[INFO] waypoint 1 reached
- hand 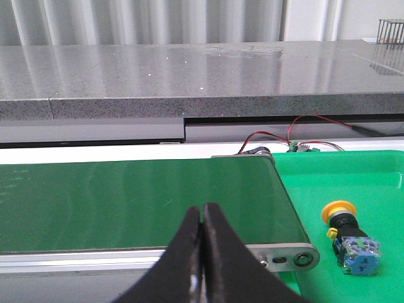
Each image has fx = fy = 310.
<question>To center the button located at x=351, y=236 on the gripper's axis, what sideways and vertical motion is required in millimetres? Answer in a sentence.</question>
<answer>149 mm to the right and 128 mm down should do it.</answer>
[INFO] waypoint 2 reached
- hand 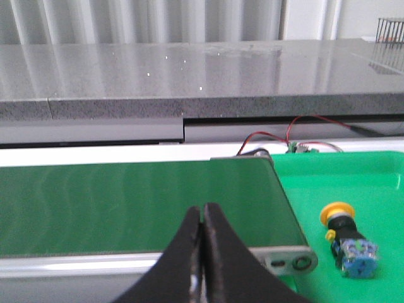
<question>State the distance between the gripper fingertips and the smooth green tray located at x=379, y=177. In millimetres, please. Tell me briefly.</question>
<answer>438 mm away.</answer>
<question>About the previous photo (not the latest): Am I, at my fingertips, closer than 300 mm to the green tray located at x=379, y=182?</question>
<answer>No</answer>
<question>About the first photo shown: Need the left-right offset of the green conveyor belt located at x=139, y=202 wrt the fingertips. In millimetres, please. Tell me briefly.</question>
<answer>About 66 mm to the left.</answer>
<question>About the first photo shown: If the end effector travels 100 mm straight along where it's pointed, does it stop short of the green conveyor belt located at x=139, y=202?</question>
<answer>Yes</answer>
